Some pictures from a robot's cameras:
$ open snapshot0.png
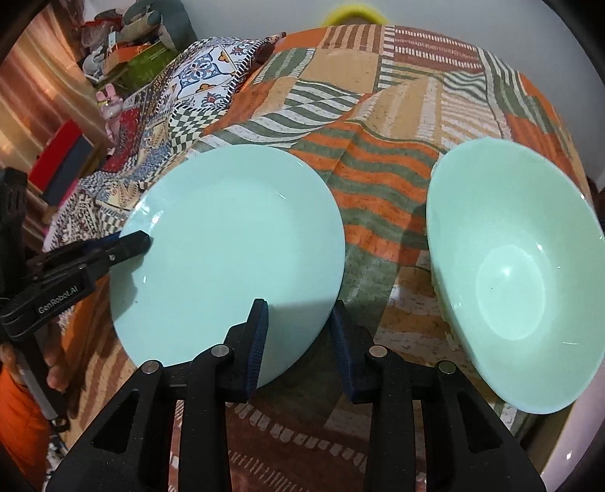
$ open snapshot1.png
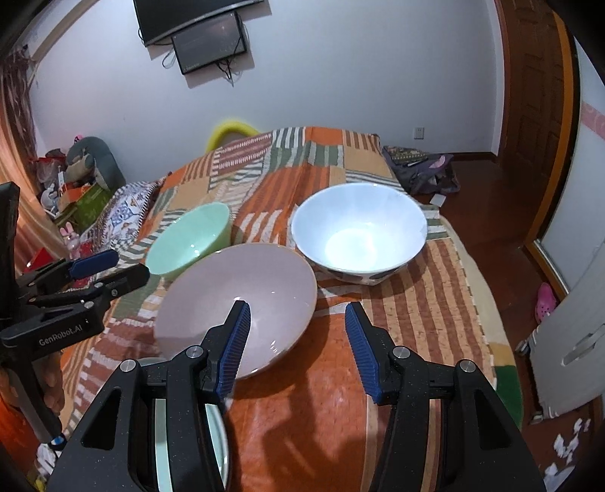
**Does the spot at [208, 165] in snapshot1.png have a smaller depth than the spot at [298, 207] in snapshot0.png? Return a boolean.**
false

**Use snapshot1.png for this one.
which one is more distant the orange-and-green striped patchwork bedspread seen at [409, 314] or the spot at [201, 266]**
the spot at [201, 266]

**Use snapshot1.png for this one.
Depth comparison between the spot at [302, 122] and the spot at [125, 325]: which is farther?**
the spot at [302, 122]

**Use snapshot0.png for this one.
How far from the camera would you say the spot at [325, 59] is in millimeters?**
roughly 299 mm

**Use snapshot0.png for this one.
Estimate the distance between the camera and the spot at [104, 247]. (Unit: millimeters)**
roughly 129 mm

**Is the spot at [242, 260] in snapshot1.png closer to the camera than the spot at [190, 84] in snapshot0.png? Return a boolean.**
true

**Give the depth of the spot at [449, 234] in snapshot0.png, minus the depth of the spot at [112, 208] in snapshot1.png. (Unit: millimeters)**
-608 mm

